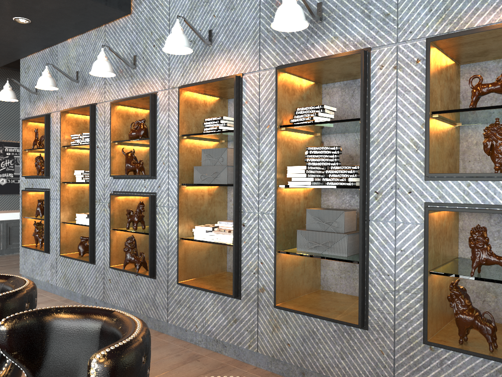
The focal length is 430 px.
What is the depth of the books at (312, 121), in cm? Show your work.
Opposite edges: (290, 120), (329, 120)
Actual size ≈ 29.0 cm
Size in the image = 329 - 290 = 39 px
Depth = focal length × actual size / size in the image = 430 × 29.0 / 39 = 319.7 cm
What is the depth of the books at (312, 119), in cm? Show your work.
Opposite edges: (289, 120), (330, 118)
Actual size ≈ 30.9 cm
Size in the image = √((330 - 289)² + (120 - 118)²) = 41 px
Depth = focal length × actual size / size in the image = 430 × 30.9 / 41 = 324.1 cm
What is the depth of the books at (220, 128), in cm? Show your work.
Opposite edges: (203, 128), (234, 127)
Actual size ≈ 27.7 cm
Size in the image = √((234 - 203)² + (128 - 127)²) = 31 px
Depth = focal length × actual size / size in the image = 430 × 27.7 / 31 = 384.2 cm
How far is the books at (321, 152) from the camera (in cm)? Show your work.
Opposite edges: (304, 152), (342, 152)
Actual size ≈ 27.5 cm
Size in the image = 342 - 304 = 38 px
Depth = focal length × actual size / size in the image = 430 × 27.5 / 38 = 311.2 cm
